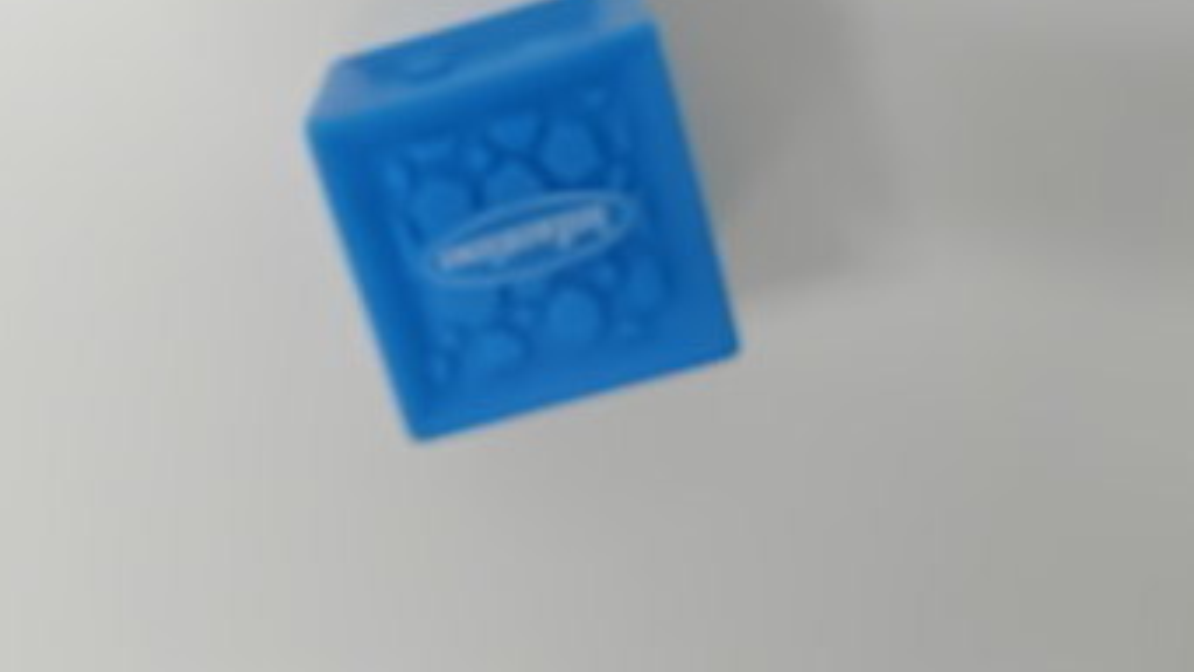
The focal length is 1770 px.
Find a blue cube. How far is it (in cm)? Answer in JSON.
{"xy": [505, 169], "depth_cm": 26.2}
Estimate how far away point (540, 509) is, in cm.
33.1
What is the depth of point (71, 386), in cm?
32.4
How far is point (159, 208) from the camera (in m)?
0.31
